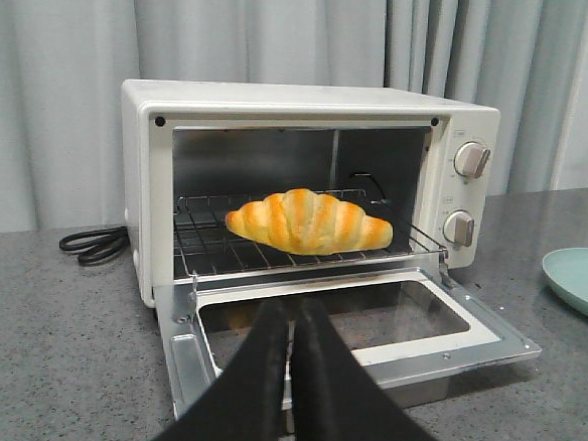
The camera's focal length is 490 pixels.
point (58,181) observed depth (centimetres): 68
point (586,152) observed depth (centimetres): 103
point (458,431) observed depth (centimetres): 36
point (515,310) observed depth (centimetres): 52
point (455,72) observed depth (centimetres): 87
